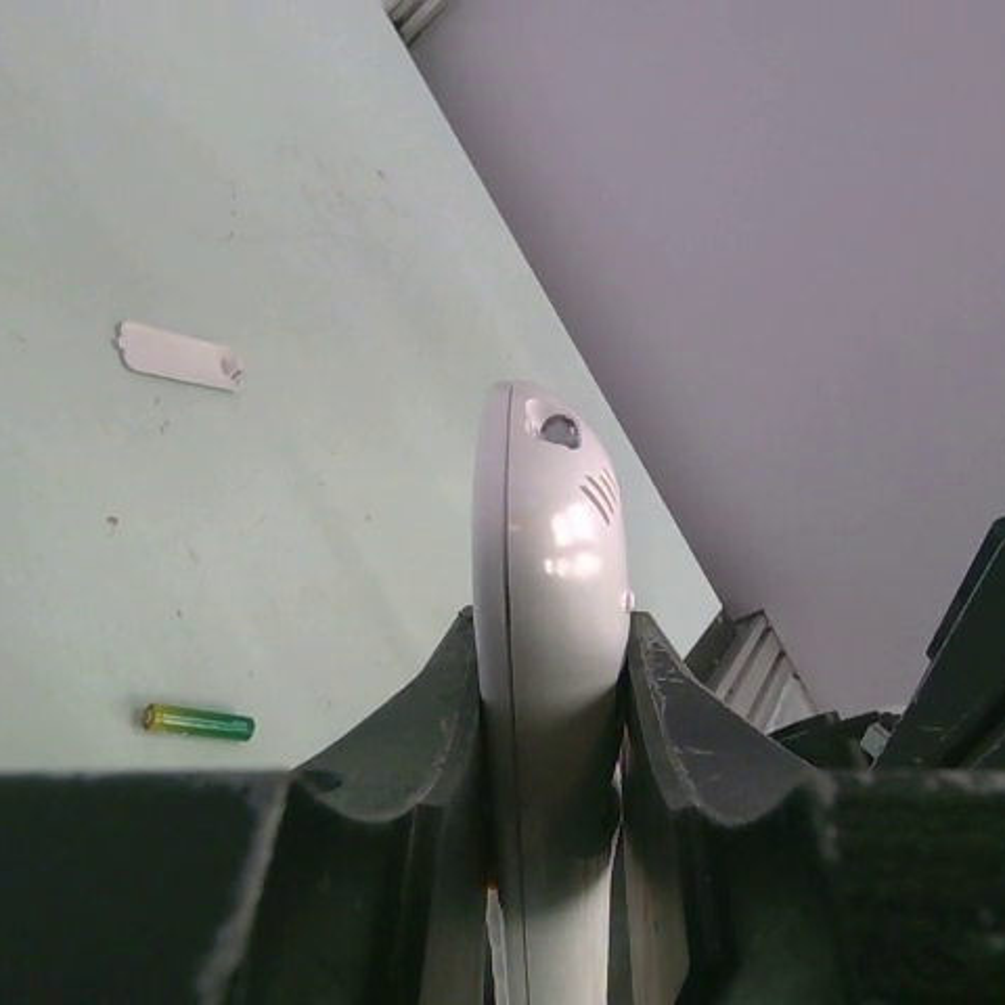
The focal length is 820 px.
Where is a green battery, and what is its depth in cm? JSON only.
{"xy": [158, 717], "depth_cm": 31.0}
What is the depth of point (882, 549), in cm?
79.3
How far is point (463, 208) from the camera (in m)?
0.740
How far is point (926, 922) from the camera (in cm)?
3.3
